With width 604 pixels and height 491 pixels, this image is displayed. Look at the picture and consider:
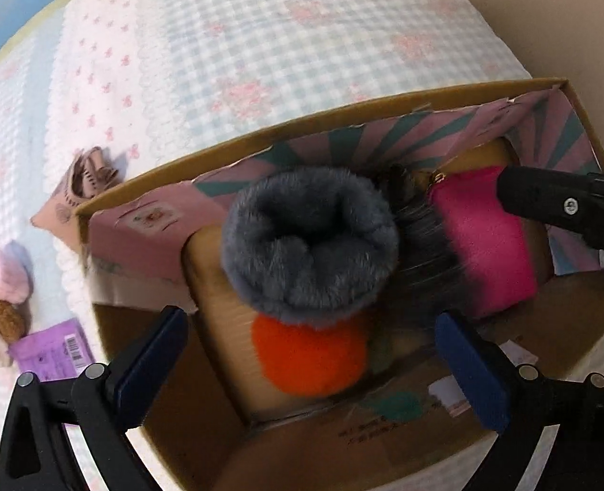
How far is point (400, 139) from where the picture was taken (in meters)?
0.14

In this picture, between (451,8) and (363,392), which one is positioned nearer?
(363,392)

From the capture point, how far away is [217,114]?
0.22 meters

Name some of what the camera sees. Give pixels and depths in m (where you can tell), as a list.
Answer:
- purple packet [56, 349]
- orange pompom [308, 354]: 0.145 m
- pink pouch [484, 245]: 0.160 m
- cardboard box [432, 464]: 0.092 m
- checked bedspread [265, 30]: 0.223 m

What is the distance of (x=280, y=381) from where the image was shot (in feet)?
0.49

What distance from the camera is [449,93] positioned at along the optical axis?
0.373 ft

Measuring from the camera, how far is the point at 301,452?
5.42 inches

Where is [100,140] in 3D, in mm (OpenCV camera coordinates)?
(-193, -96, 217)

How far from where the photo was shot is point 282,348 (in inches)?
5.78

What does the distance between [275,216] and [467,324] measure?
9.1cm

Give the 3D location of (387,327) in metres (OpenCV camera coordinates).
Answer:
(0.057, 0.055, 0.184)

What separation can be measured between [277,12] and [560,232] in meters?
0.33

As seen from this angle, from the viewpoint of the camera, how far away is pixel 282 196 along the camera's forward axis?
0.413ft

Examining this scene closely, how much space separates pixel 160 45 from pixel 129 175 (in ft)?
0.48

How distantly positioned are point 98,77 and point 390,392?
398 mm

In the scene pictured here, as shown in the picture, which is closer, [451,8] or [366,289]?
[366,289]

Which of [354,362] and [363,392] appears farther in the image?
[363,392]

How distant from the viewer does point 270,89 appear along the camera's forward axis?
0.712 feet
